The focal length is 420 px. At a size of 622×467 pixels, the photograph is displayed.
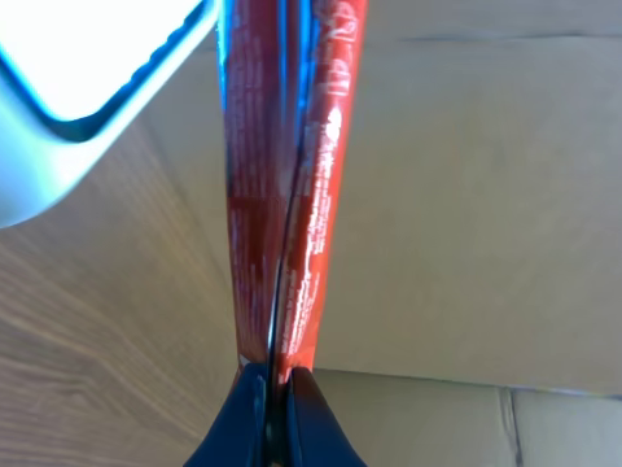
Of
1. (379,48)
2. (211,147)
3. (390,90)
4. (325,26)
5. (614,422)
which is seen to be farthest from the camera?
(614,422)

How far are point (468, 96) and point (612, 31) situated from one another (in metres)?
0.071

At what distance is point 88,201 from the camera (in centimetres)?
19.8

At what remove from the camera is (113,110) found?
0.350ft

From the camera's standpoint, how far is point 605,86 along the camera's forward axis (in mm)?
244

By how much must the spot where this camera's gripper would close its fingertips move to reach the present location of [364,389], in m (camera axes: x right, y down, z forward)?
(0.108, 0.262, 0.713)

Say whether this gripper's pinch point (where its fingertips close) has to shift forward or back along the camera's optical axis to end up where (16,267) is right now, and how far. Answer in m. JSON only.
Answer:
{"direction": "forward", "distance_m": 0.060}

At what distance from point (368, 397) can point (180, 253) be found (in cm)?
61.1

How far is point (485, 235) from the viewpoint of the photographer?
1.241 ft

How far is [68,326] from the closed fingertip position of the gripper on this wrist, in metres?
0.140

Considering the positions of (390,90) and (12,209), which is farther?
(390,90)

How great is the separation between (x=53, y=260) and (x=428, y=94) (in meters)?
0.222

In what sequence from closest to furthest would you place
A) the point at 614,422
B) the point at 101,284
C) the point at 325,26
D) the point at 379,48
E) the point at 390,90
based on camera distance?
the point at 325,26 → the point at 101,284 → the point at 379,48 → the point at 390,90 → the point at 614,422

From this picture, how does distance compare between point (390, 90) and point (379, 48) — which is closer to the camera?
point (379, 48)

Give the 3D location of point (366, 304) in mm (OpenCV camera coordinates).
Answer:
(69, 89, 539)

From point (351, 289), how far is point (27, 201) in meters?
0.429

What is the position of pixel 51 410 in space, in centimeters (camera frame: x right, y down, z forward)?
(-11.4, 7.8, 17.6)

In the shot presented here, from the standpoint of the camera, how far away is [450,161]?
305 millimetres

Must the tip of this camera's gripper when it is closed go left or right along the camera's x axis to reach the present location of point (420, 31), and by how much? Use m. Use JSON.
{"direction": "right", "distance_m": 0.064}

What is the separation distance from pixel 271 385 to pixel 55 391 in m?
0.151

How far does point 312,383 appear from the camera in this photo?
0.082 m

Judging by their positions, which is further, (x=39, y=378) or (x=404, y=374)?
(x=404, y=374)

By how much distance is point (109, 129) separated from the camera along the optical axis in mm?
108

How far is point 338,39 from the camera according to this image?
80 millimetres

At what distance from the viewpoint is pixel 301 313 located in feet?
0.269

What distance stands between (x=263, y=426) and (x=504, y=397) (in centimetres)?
86.1

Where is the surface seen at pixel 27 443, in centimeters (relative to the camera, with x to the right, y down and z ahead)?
(-11.6, 8.6, 16.4)
